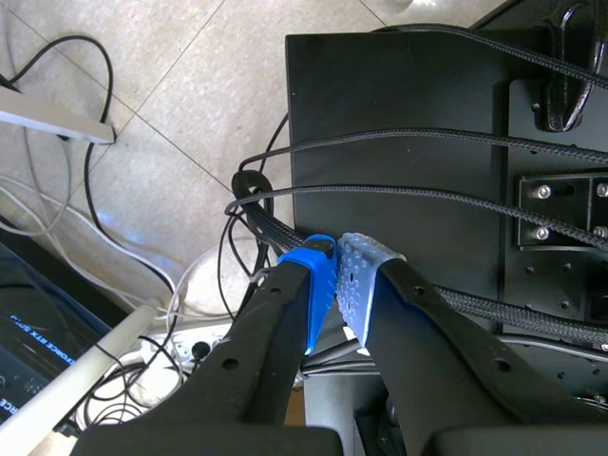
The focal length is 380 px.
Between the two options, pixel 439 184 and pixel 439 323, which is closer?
pixel 439 323

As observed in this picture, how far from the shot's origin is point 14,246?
70.2 centimetres

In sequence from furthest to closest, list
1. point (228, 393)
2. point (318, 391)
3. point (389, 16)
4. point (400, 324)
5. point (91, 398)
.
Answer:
point (91, 398) → point (389, 16) → point (318, 391) → point (400, 324) → point (228, 393)

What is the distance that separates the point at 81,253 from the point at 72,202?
10.5 centimetres

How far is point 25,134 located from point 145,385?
1.853 feet

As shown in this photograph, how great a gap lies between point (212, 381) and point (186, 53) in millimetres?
791

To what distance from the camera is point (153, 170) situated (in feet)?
2.467

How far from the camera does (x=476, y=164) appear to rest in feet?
0.912

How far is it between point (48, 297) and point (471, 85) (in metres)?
0.767

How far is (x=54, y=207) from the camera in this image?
75.4 cm

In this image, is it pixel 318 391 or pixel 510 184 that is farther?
pixel 318 391

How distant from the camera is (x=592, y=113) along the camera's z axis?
26.9 cm

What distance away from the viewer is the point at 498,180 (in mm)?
280

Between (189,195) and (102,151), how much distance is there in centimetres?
19.1

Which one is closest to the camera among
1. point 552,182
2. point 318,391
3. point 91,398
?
point 552,182

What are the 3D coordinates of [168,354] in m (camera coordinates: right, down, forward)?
(-0.284, 0.246, 0.766)

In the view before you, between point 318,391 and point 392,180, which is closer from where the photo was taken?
point 392,180

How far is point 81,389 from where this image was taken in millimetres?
522

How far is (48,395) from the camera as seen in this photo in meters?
0.477

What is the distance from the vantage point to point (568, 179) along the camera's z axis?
0.871ft

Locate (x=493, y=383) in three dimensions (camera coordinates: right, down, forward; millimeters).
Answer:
(31, 25, 61)

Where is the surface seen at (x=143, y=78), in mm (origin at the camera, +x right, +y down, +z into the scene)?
(-318, -308, 725)

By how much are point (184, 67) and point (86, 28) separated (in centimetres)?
19.5
